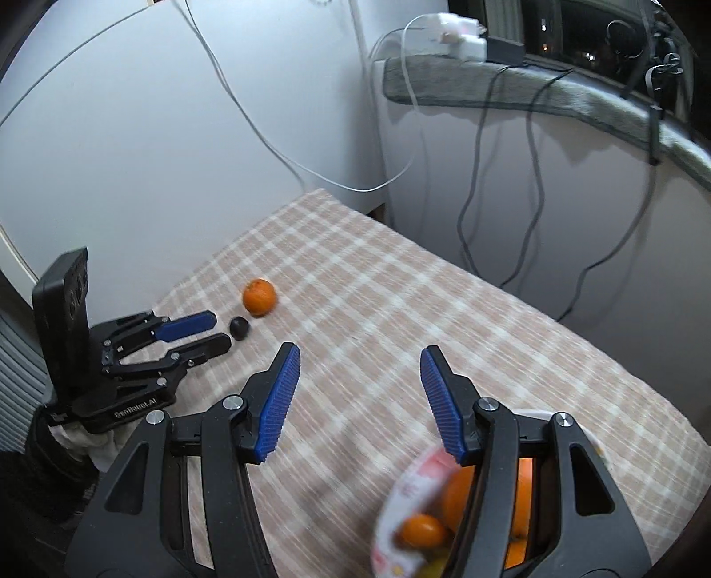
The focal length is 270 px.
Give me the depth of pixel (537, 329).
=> 0.218 metres
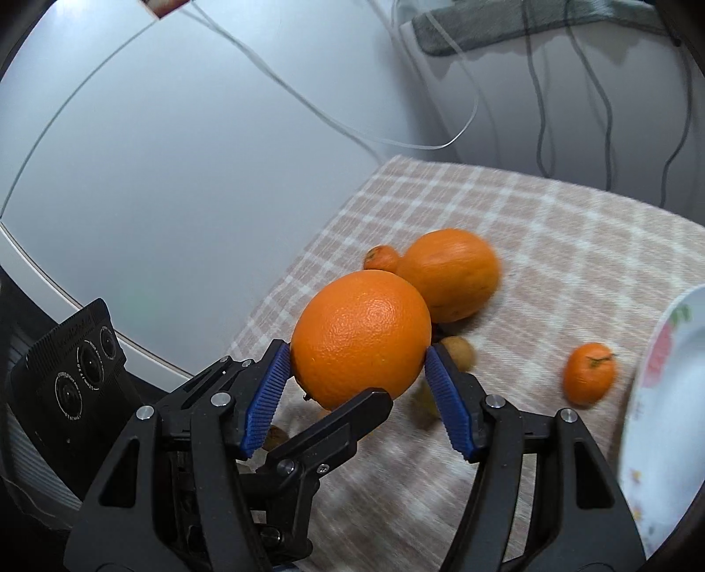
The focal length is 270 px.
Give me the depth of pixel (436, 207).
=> 0.284 metres
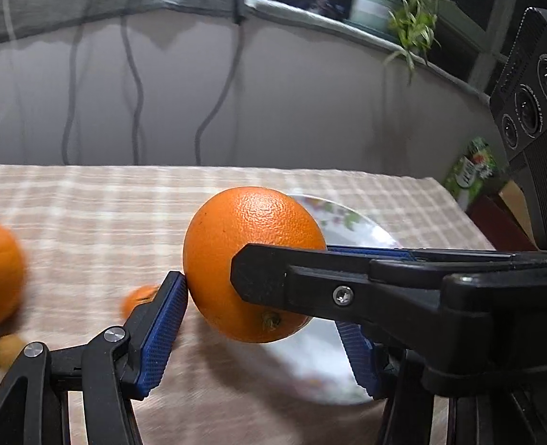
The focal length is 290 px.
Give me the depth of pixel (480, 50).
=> 1.361 metres
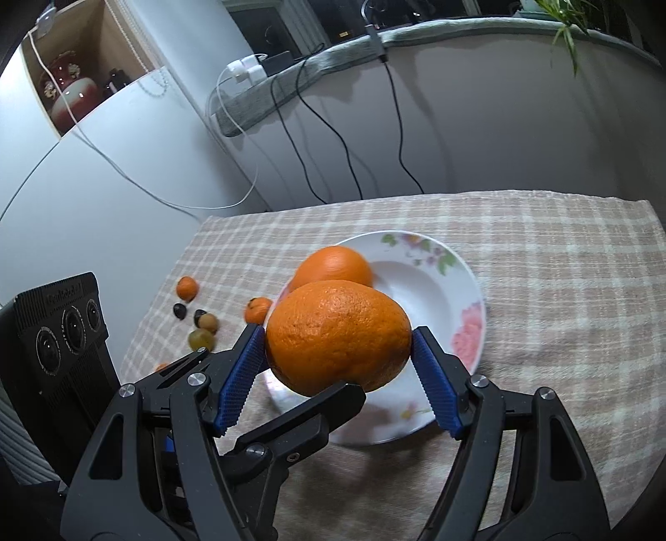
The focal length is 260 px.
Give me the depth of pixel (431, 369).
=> 0.087 metres
